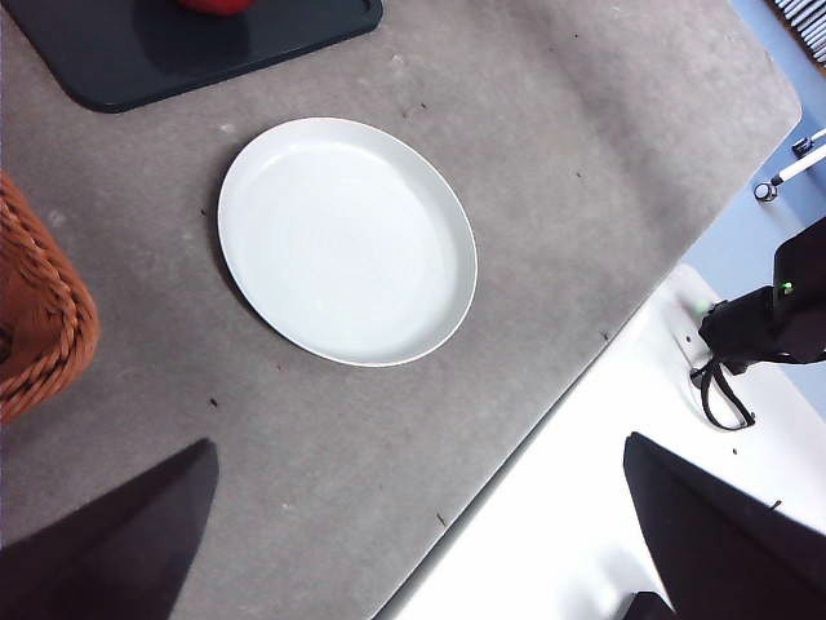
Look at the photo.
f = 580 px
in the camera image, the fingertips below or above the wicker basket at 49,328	below
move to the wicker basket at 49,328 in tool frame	left 17.0 centimetres, down 3.0 centimetres and forward 14.2 centimetres
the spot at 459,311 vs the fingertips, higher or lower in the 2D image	higher
